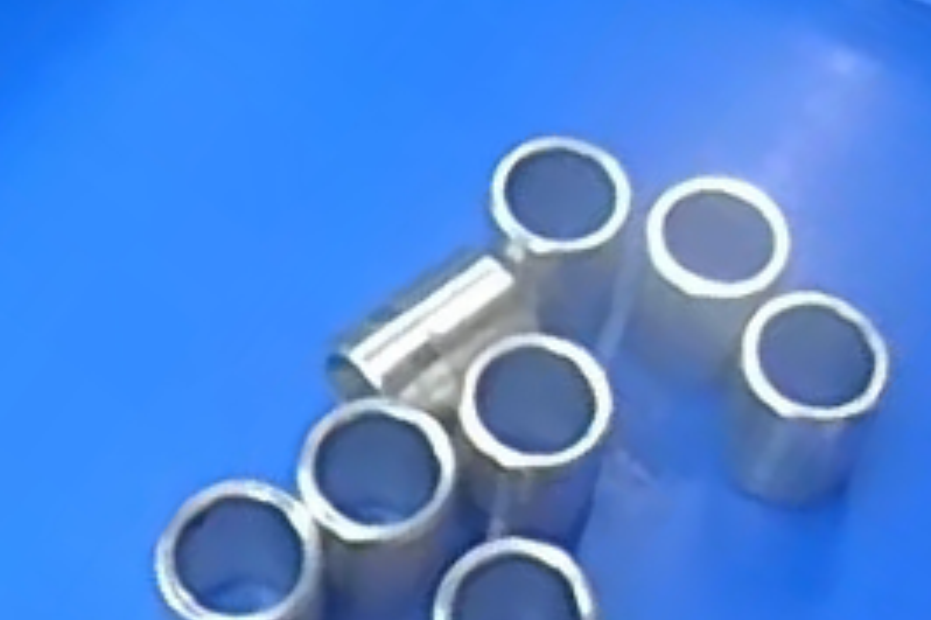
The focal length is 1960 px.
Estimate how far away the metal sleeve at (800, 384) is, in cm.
31.5
